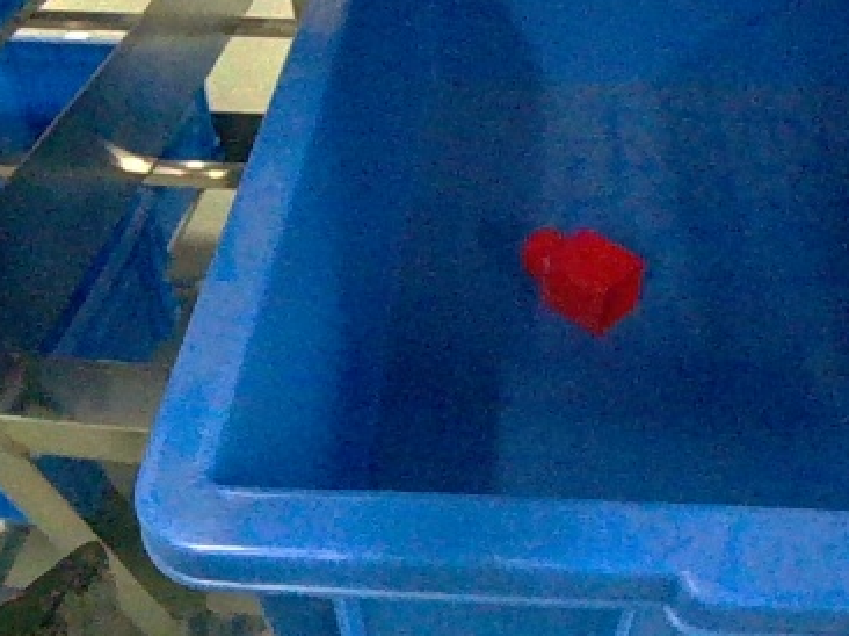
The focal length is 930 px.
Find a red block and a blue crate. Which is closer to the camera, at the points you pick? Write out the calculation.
Red block: at (585, 277), depth ≈ 45.0 cm
Blue crate: at (588, 560), depth ≈ 18.6 cm
Depths: 18.6 < 45.0
Closer to the camera: blue crate
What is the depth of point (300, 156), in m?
0.287
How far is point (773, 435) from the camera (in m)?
0.426
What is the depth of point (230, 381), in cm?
22.4
